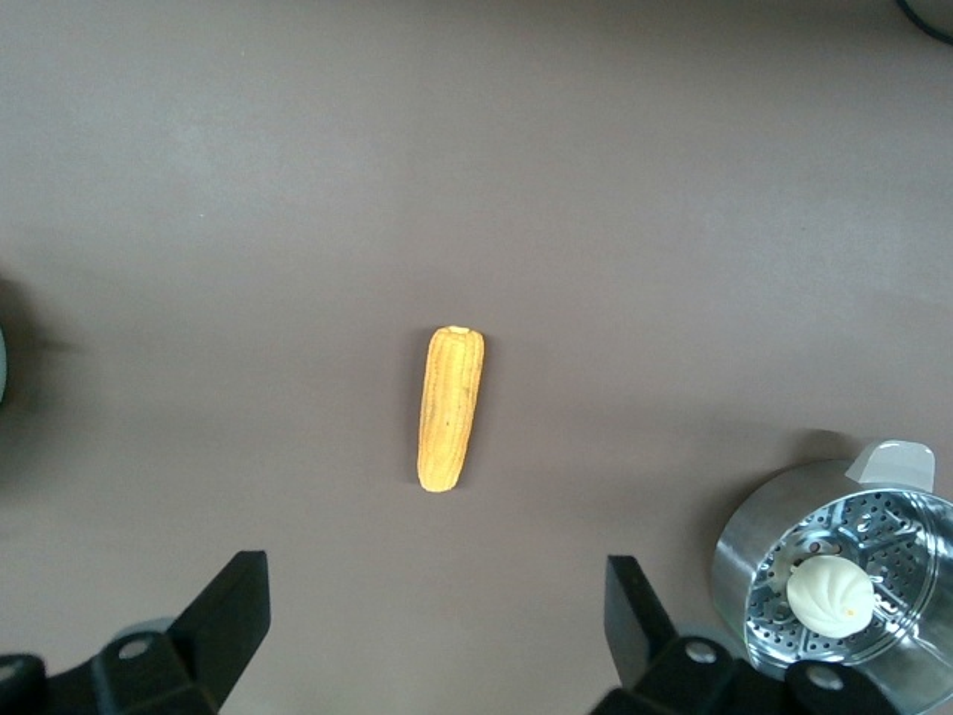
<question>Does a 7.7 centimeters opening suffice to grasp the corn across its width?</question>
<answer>yes</answer>
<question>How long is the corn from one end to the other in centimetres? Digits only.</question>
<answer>15.3</answer>
